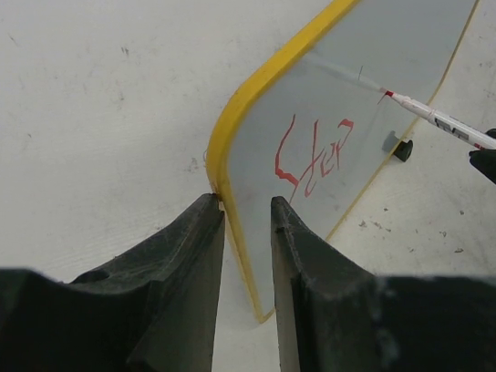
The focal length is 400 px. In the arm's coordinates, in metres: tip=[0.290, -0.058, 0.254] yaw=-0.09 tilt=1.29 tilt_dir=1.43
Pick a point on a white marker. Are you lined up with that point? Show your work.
White marker: at (470, 135)
Going straight down, the gripper lands at: (240, 208)
Gap right in the picture ≈ 0.156 m
Gap up in the picture ≈ 0.072 m
Picture right, in the arm's axes = (cos(yaw), sin(yaw)) = (cos(-0.09), sin(-0.09)) = (0.996, -0.090)
Picture up, in the arm's axes = (-sin(yaw), cos(yaw)) = (0.090, 0.996)
Move = gap right · picture right + gap up · picture up = 0.156 · (0.996, -0.090) + 0.072 · (0.090, 0.996) = (0.162, 0.058) m
New position = tip + move = (0.290, -0.058) + (0.162, 0.058) = (0.452, 0.000) m
Length of the move = √(0.162² + 0.058²) = 0.172 m
Lined up (within 0.02 m)? 0.172 ≥ 0.02, so no
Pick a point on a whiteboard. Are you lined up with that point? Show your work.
Whiteboard: at (304, 128)
Going straight down, the gripper lands at: (240, 208)
Gap right in the picture ≈ 0.027 m
Gap up in the picture ≈ 0.038 m
Picture right, in the arm's axes = (cos(yaw), sin(yaw)) = (cos(-0.09), sin(-0.09)) = (0.996, -0.090)
Picture up, in the arm's axes = (-sin(yaw), cos(yaw)) = (0.090, 0.996)
Move = gap right · picture right + gap up · picture up = 0.027 · (0.996, -0.090) + 0.038 · (0.090, 0.996) = (0.030, 0.035) m
New position = tip + move = (0.290, -0.058) + (0.030, 0.035) = (0.320, -0.023) m
Length of the move = √(0.030² + 0.035²) = 0.046 m
Lined up (within 0.02 m)? 0.046 ≥ 0.02, so no
